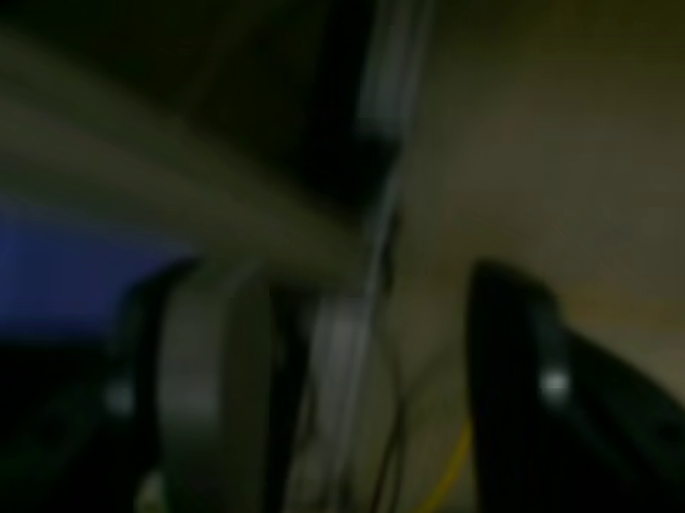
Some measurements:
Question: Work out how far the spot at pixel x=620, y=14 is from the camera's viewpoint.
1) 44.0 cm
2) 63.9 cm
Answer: 1

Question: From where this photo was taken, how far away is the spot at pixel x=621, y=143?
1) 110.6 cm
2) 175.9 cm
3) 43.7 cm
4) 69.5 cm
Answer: 3

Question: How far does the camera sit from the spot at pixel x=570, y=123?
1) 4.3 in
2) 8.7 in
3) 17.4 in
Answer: 3

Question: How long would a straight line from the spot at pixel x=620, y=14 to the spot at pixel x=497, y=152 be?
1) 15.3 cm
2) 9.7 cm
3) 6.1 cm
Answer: 2

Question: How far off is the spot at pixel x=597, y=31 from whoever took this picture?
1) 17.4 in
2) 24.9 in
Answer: 1

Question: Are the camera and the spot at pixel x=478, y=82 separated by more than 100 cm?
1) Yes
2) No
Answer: 2

